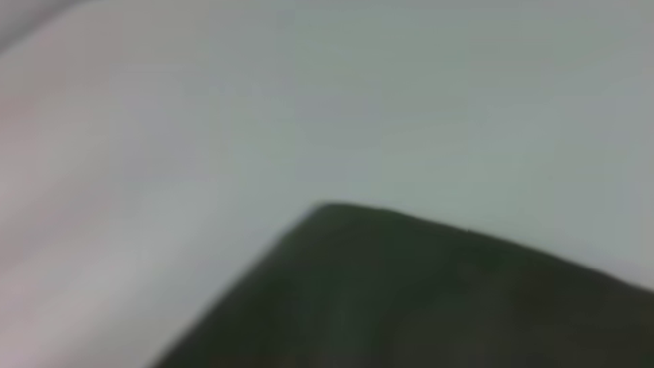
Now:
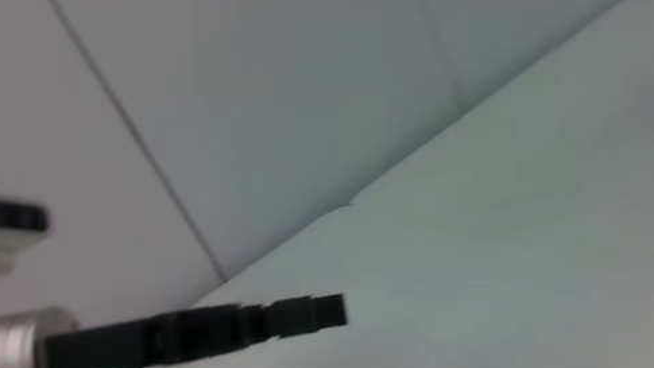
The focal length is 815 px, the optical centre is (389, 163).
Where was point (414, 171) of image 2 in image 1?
out of view
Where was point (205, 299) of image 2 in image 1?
out of view
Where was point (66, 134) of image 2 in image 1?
out of view
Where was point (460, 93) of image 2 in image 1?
out of view
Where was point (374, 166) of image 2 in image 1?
out of view
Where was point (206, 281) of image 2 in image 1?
out of view
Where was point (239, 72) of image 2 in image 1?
out of view
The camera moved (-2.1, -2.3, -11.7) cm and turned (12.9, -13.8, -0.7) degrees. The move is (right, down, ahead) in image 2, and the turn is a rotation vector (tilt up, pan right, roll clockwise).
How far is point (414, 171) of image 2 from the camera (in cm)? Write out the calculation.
In image 1: out of view, so can't triangulate
Estimated depth ≈ 92.8 cm
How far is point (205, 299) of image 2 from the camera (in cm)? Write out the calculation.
In image 1: out of view, so can't triangulate
Estimated depth ≈ 87.0 cm
